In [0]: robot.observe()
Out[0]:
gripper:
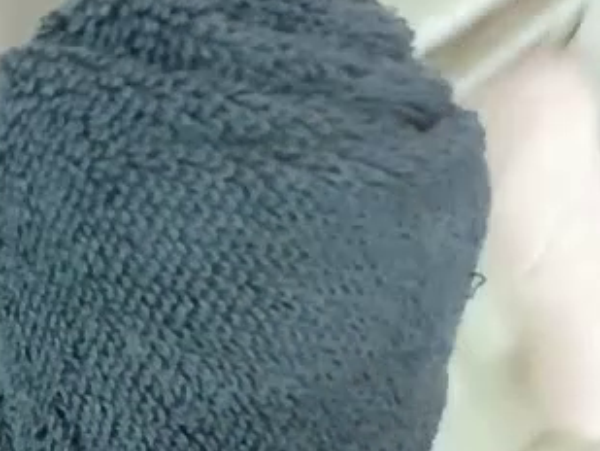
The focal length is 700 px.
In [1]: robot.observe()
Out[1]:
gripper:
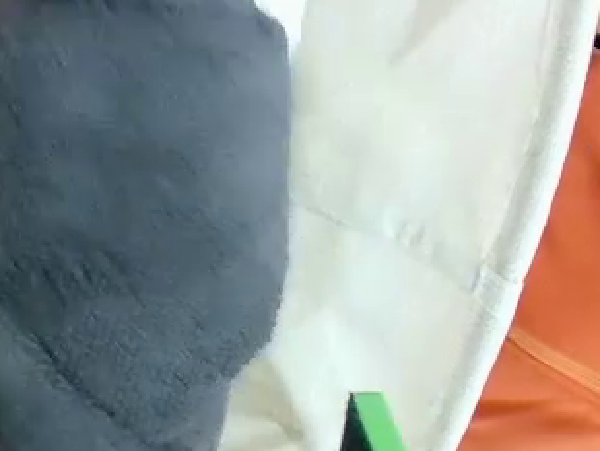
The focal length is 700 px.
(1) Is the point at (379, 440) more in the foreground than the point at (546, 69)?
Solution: Yes.
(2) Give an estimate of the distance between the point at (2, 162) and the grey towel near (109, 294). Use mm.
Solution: 33
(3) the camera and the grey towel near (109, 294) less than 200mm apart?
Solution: Yes.
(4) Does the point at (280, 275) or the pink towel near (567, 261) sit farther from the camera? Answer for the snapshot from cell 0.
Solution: pink towel near (567, 261)
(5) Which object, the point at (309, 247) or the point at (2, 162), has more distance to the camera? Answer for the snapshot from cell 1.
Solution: point at (309, 247)
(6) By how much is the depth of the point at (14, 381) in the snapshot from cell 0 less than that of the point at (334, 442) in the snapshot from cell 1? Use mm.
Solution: 218
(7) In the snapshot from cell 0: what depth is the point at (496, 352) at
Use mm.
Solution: 417
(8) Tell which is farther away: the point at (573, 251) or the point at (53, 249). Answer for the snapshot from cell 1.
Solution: point at (573, 251)
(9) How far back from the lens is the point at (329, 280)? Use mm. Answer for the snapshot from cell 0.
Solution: 77
